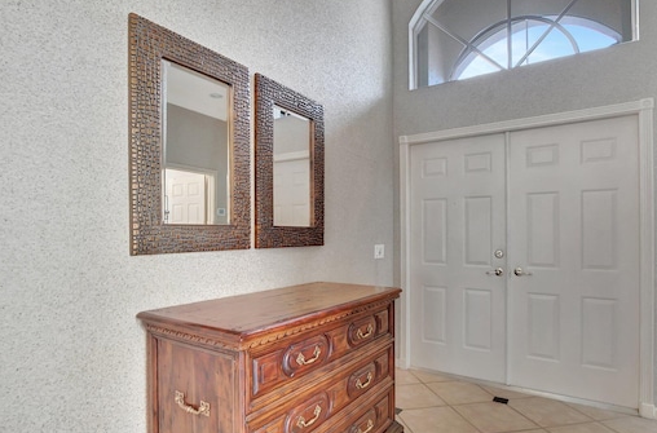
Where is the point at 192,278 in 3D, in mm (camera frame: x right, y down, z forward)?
(-589, 271, 1550)

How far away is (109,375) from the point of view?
4.06 ft

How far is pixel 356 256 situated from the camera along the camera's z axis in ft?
9.13

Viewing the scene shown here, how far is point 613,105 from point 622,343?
1.67 metres

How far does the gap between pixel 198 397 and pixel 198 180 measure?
875 millimetres

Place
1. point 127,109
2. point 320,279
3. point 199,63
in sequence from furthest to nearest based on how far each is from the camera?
point 320,279
point 199,63
point 127,109

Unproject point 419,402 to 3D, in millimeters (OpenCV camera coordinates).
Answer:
(676, 1389, 2647)

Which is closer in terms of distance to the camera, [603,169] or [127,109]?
[127,109]

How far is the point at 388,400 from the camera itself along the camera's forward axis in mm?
1957

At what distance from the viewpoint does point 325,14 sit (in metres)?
2.54

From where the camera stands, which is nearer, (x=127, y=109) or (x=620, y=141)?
(x=127, y=109)

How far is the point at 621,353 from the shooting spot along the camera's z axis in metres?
2.55

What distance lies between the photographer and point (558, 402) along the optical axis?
105 inches

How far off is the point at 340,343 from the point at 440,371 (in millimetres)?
2029

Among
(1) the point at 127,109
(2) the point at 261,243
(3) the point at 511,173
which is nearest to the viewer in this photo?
(1) the point at 127,109

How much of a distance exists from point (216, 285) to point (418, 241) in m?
2.12

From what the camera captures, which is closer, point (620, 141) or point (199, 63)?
point (199, 63)

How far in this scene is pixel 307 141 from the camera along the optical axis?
2316 mm

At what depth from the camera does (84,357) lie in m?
1.18

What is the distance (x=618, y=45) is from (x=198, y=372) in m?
3.32

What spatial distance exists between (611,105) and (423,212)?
1510 millimetres

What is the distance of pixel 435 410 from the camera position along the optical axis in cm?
253

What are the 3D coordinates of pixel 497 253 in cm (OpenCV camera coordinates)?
(137, 31, 297)
